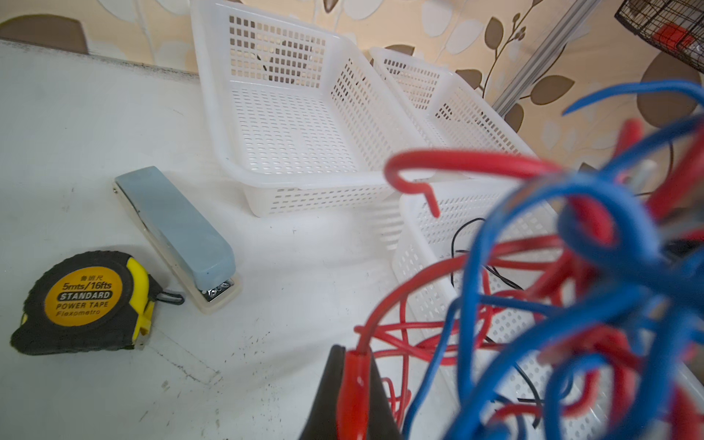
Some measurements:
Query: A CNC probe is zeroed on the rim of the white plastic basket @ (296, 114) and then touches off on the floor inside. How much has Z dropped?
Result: 10.1 centimeters
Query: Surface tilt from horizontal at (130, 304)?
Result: 14°
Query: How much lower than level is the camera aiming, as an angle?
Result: 47°
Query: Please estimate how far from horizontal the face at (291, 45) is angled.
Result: 78°
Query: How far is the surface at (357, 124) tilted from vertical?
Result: 13°
